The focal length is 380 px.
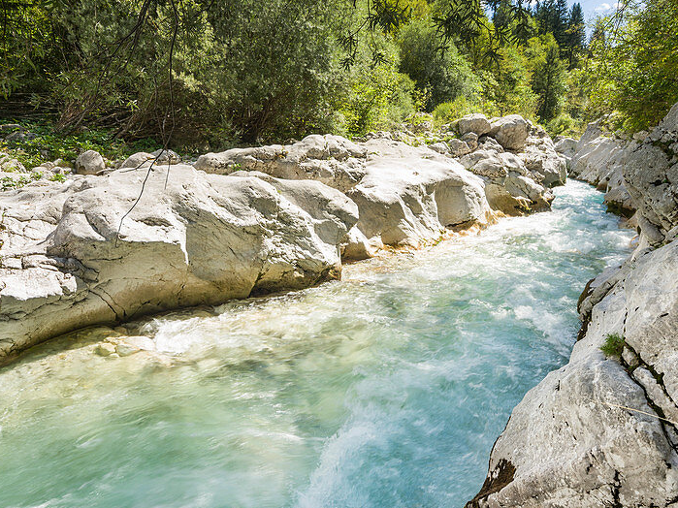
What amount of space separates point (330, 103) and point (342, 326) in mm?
9442

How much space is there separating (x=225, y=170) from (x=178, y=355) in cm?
503

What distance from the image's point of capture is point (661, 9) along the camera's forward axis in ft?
28.2

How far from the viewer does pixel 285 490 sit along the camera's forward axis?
342 centimetres

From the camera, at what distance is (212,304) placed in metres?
7.10

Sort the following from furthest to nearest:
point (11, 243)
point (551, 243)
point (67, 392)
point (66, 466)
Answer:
point (551, 243), point (11, 243), point (67, 392), point (66, 466)

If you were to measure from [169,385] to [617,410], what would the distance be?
4908mm

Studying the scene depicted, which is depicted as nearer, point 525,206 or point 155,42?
point 155,42

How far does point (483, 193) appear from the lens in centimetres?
1271

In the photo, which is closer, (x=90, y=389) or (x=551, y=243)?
(x=90, y=389)

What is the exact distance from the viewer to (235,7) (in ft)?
37.3

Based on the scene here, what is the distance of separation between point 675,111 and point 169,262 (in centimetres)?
868

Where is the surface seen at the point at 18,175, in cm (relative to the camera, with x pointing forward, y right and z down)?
(933, -745, -174)

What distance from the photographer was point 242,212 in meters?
7.32

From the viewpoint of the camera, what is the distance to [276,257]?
24.6ft

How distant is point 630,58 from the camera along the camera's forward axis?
10151 millimetres

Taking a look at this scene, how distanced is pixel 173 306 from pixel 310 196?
3706 millimetres

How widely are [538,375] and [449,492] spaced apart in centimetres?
216

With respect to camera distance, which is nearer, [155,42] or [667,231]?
[155,42]

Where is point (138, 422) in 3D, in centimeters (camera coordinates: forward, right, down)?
(432, -233, 199)

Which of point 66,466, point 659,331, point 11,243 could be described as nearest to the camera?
point 659,331

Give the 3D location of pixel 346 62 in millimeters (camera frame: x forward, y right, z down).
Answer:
(3396, 76, -1595)

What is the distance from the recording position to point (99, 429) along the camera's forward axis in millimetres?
4209
